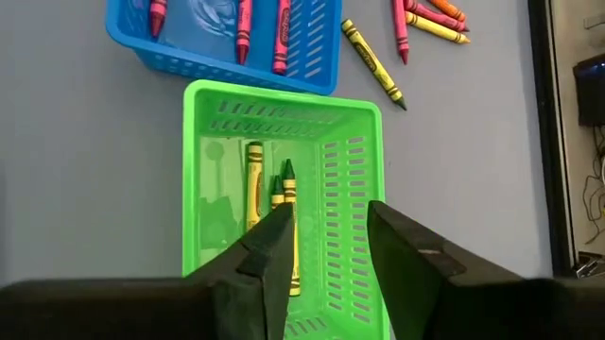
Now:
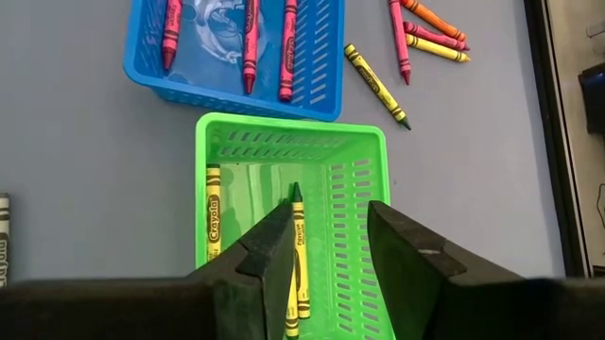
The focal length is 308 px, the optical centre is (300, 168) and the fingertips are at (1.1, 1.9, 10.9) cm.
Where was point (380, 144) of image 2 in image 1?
[375, 121]
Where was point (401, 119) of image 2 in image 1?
[397, 98]
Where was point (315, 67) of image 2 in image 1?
[310, 40]
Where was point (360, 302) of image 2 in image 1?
[350, 281]
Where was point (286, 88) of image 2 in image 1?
[281, 61]
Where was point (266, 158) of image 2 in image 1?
[258, 133]
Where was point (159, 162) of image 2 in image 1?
[145, 135]
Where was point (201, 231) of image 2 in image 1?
[189, 209]
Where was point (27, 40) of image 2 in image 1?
out of view
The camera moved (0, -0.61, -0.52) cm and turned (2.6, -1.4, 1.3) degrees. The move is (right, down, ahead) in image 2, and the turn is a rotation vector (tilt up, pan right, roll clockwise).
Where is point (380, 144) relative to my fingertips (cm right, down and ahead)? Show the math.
In image 1: (375, 121)
Lens distortion: small
With the camera's turn undone = (375, 121) rotated by (-2.6, 1.4, -1.3) degrees = (382, 133)
Parallax in y = 133 - 144 = -11 px
Pixels from centre = 133 - 168 = -35 px
Depth = (focal length · move down - pixels from centre · move ahead) / parallax = (308 · (-0.61) - (-35) · (-0.52)) / (-11) = (-187.88 - 18.2) / (-11) = -206.08 / (-11) = 18.7 cm
Right of the camera = (x - centre x) · depth / focal length = (380 - 300) · 18.7 / 308 = 4.9 cm
Down from the camera = (y - centre y) · depth / focal length = (144 - 168) · 18.7 / 308 = -1.5 cm
Offset = (right, down, depth) - fingertips = (4.9, -1.5, 18.7) - (1.1, 1.9, 10.9) = (3.8, -3.4, 7.8) cm
Would closing now pinch that exact spot? no
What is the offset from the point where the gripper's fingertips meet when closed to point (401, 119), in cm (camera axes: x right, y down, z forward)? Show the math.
In image 1: (397, 98)
Lens distortion: small
With the camera's turn undone = (397, 98) rotated by (-2.6, 1.4, -1.3) degrees = (403, 110)
Parallax in y = 110 - 119 = -9 px, too small to triangulate
Depth by eye ≈ 26.7 cm
Right of the camera = (x - centre x) · depth / focal length = (401 - 300) · 26.7 / 308 = 8.8 cm
Down from the camera = (y - centre y) · depth / focal length = (119 - 168) · 26.7 / 308 = -4.2 cm
Offset = (right, down, depth) - fingertips = (8.8, -4.2, 26.7) - (1.1, 1.9, 10.9) = (7.7, -6.1, 15.8) cm
Would closing now pinch that exact spot? no
